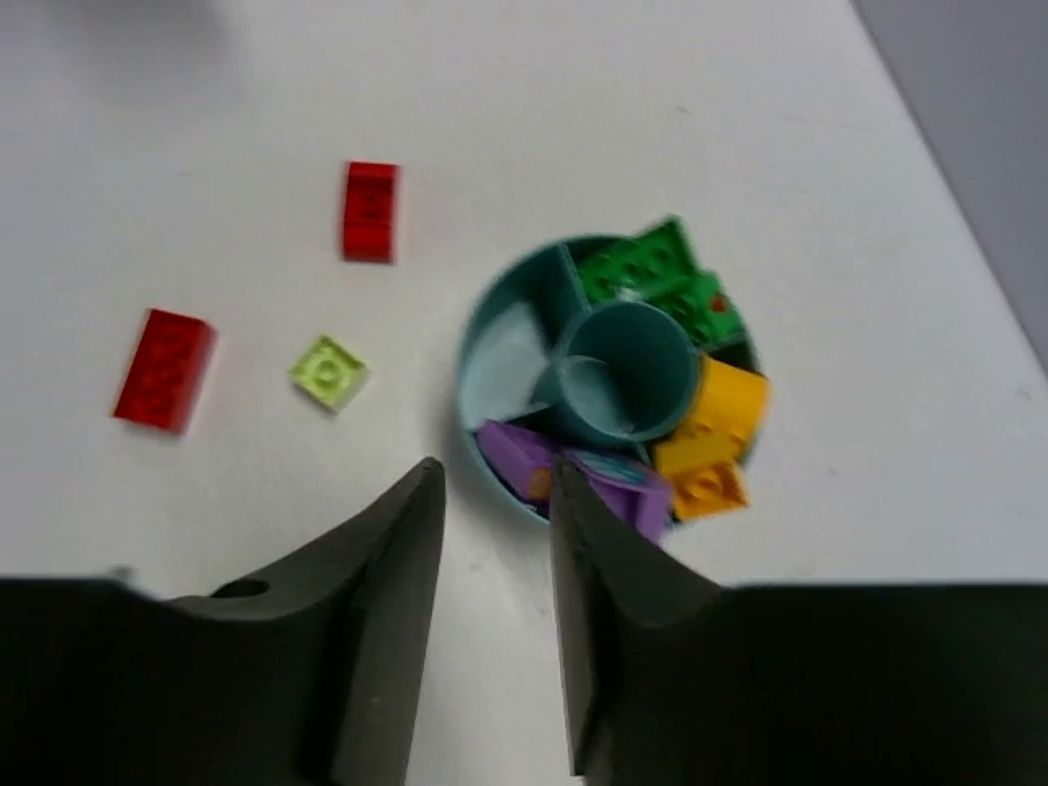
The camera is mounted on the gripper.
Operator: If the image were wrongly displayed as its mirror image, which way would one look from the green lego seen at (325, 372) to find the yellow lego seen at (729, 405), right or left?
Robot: Left.
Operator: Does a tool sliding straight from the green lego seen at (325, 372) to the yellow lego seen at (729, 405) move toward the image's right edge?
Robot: Yes.
